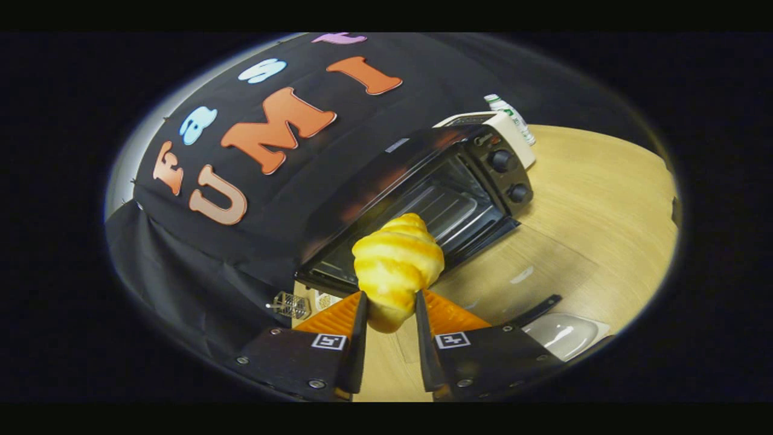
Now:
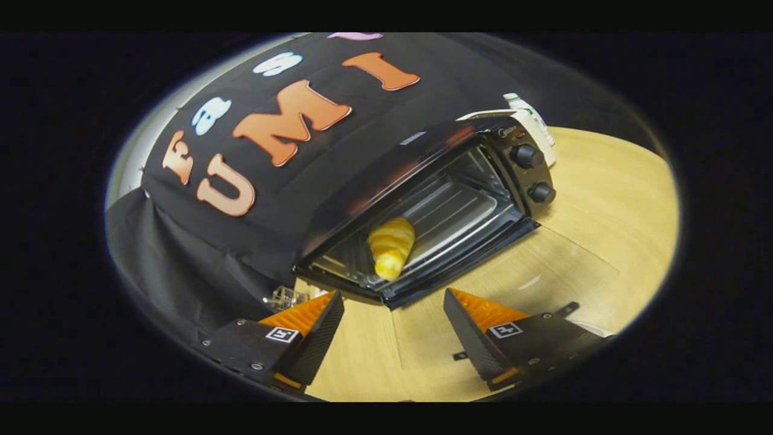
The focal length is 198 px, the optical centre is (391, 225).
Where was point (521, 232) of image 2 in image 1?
[503, 231]
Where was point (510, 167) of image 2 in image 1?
[487, 172]
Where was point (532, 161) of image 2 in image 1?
[508, 165]
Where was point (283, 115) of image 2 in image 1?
[269, 123]
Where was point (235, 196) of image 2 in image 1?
[228, 205]
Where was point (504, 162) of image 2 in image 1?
[481, 168]
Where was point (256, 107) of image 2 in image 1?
[243, 116]
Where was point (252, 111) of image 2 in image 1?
[239, 120]
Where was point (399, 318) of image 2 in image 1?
hidden
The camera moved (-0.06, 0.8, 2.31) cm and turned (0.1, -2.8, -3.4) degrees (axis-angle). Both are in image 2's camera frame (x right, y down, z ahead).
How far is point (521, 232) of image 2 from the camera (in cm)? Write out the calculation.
In image 1: (503, 231)
Lens distortion: too large to triangulate
Estimated depth ≈ 22.0 cm
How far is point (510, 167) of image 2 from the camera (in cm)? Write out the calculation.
In image 1: (487, 172)
Lens distortion: too large to triangulate
Estimated depth ≈ 17.6 cm
